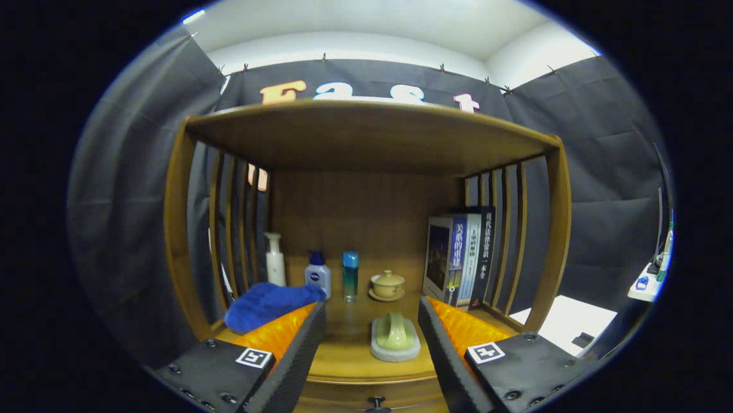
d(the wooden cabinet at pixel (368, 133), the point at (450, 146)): 0.144 m
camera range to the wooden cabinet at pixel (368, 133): 0.299 m
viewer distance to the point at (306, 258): 0.543 m
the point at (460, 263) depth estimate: 0.390 m
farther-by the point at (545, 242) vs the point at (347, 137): 0.545 m
